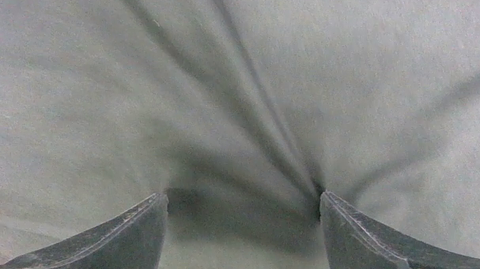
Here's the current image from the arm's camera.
Q1. How far to the left or right of where the gripper is pointing is the fabric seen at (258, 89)?
A1. right: 8 mm

Q2. How far past the fingertips, in the pointing direction, is the fabric?
A2. 27 mm

